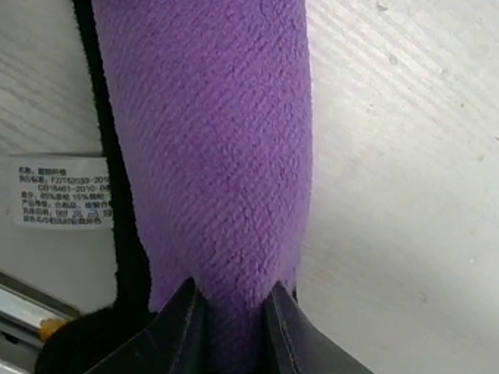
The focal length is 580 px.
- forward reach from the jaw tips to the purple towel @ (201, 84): 1.9 cm
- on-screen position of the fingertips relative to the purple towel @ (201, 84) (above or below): below
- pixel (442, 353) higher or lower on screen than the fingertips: lower
